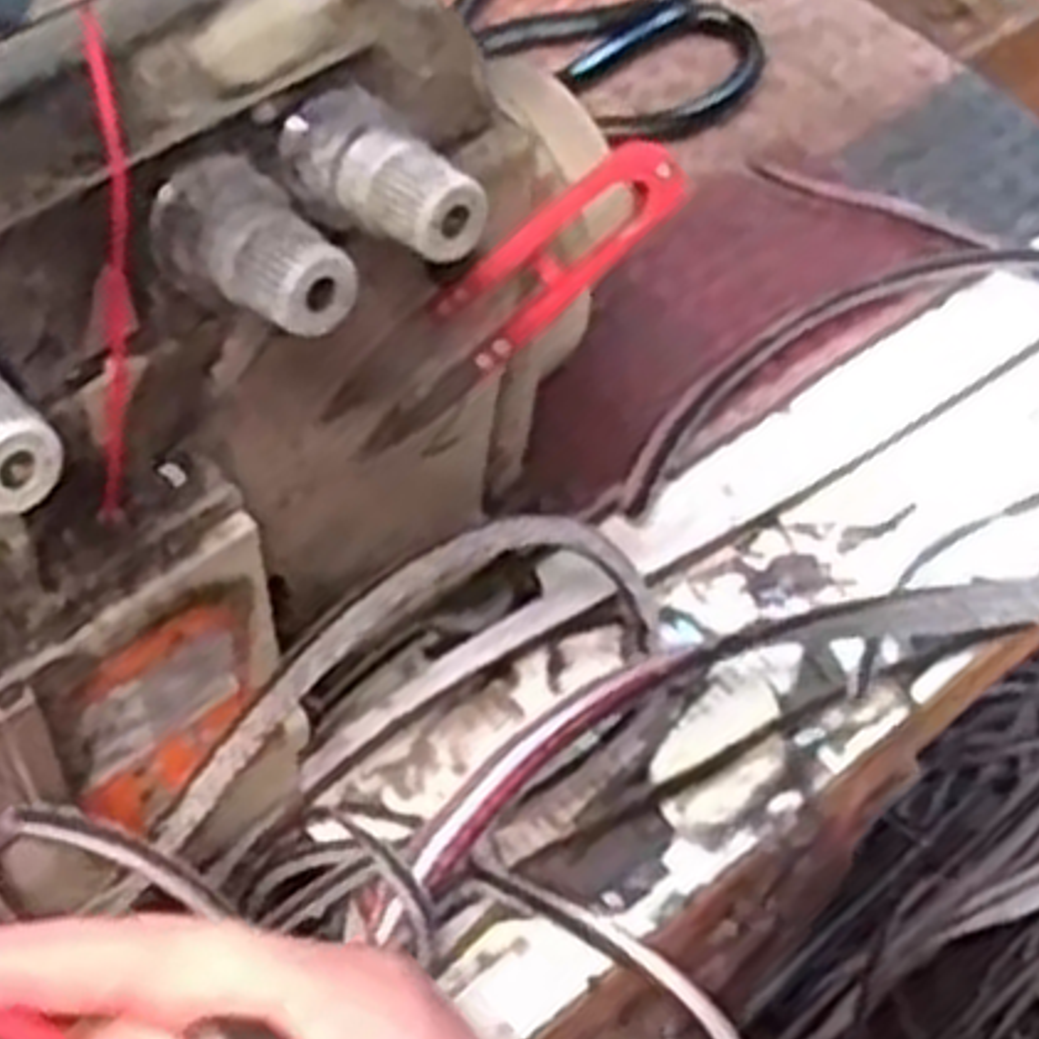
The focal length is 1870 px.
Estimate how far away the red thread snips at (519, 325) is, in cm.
43.5
